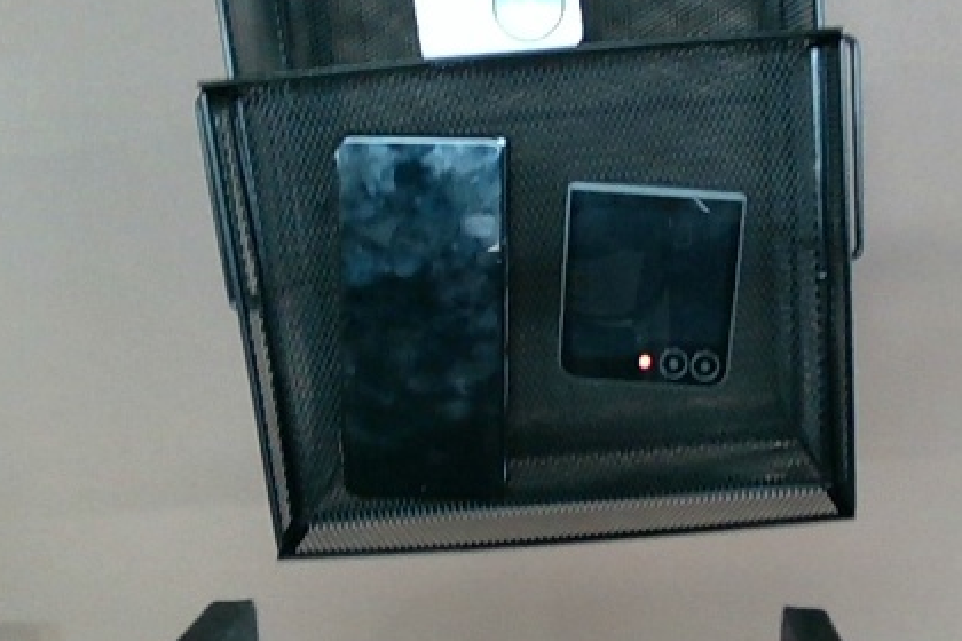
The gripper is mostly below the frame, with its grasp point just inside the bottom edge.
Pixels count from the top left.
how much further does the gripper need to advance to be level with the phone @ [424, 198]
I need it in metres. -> About 0.212 m.
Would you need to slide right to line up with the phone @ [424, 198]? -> No.
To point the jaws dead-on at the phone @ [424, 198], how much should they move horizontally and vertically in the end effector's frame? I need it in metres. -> 0.053 m left / 0.079 m up.
